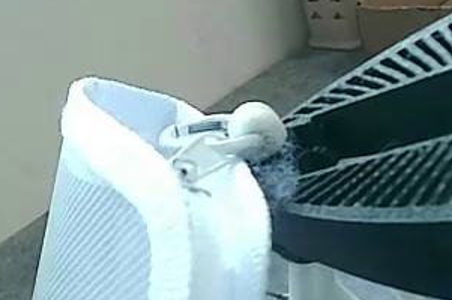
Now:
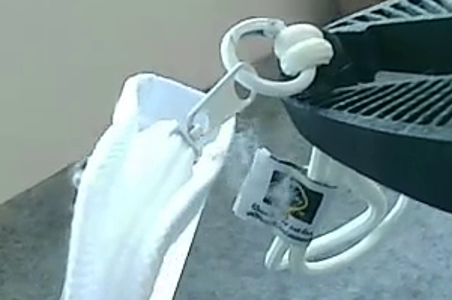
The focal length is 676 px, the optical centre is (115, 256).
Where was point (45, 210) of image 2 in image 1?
[30, 255]
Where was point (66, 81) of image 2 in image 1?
[41, 125]
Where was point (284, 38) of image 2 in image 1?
moved
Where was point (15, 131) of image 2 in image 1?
out of view
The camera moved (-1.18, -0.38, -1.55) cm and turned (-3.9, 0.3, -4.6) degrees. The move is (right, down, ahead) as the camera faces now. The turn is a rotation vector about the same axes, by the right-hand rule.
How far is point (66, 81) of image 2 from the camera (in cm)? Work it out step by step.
Match in image 1: (41, 125)
Lens distortion: small
With the camera's turn undone = (41, 125) rotated by (3.9, -0.3, 4.6) degrees = (49, 71)
Disparity in x = 49 - 66 = -17 px
Pixels from centre = 49 - 115 = -66 px
Depth = (focal length * move right - pixels from centre * move ahead) / disparity = (676 * (-1.18) - (-66) * (-1.55)) / (-17) = (-797.68 - 102.3) / (-17) = -899.98 / (-17) = 52.9 cm
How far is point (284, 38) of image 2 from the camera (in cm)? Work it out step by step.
Match in image 1: it moved, so can't triangulate
Estimated depth ≈ 18.0 cm
